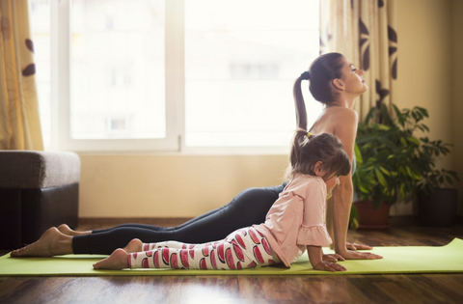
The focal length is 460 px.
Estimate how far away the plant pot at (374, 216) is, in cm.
333.0
